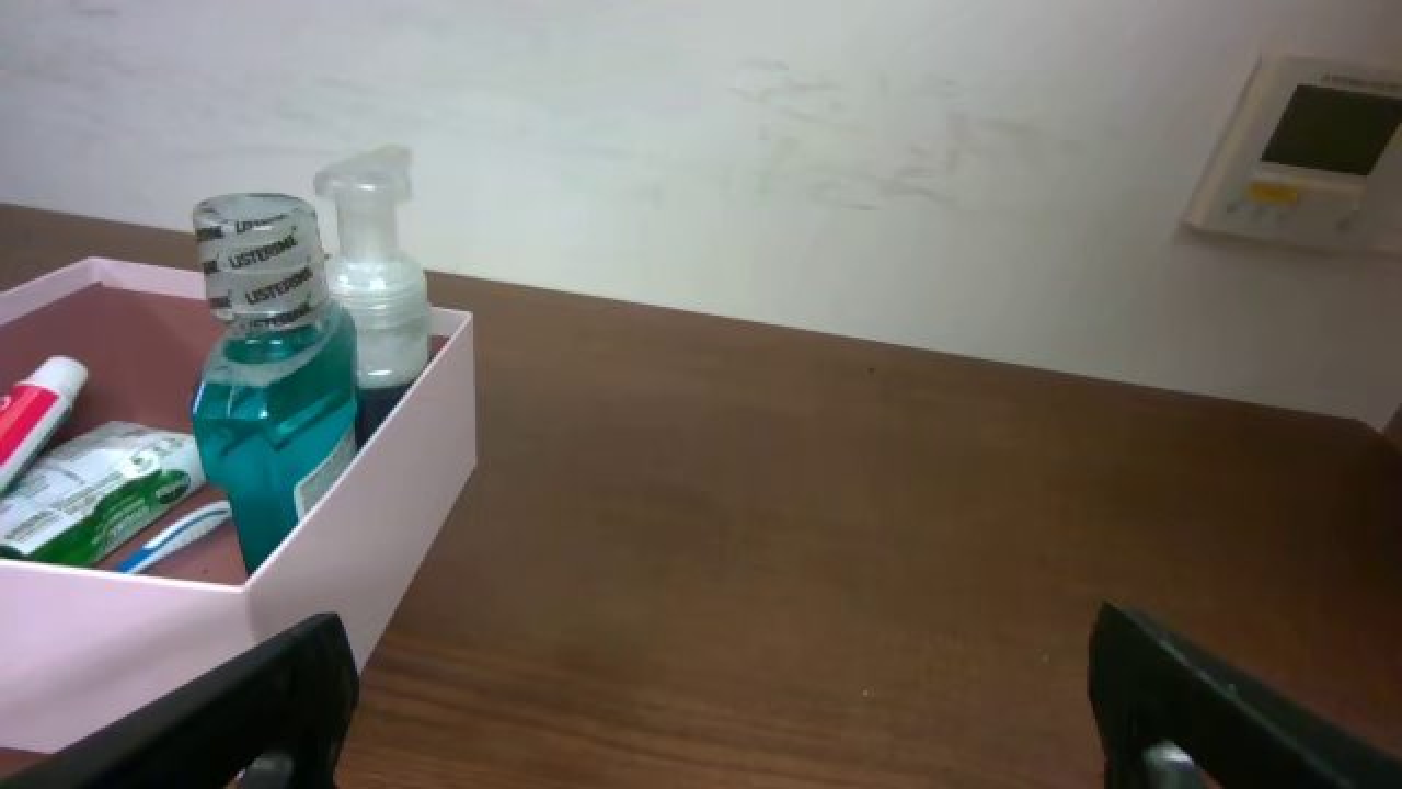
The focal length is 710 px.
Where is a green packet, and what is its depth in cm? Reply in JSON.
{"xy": [119, 474], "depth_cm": 30.8}
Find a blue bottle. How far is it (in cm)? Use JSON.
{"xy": [274, 393], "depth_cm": 20.8}
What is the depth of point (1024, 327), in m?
0.61
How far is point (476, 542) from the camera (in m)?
0.35
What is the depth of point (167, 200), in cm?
63.0
